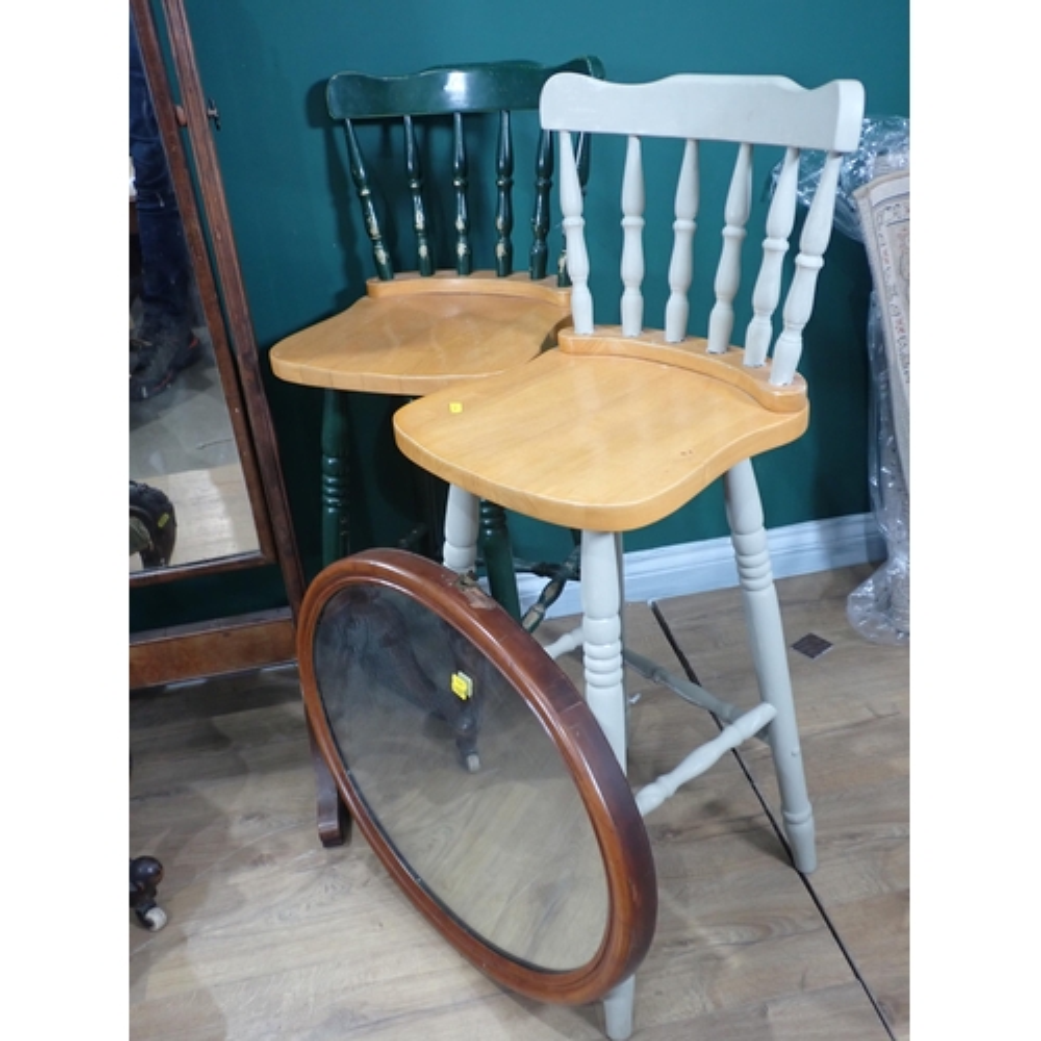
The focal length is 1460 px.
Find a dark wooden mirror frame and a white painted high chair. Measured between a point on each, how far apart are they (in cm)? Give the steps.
Dark wooden mirror frame: at (565, 738), depth ≈ 142.4 cm
White painted high chair: at (663, 390), depth ≈ 160.1 cm
Offset across the image ≈ 37.2 cm
Depth offset = 160.1 - 142.4 = 17.7 cm
Total distance = √(offset across the image² + depth offset²) = √(37.2² + 17.7²) = 41.2 cm
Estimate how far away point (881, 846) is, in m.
1.871
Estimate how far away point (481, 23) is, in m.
1.930
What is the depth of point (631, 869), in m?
1.448
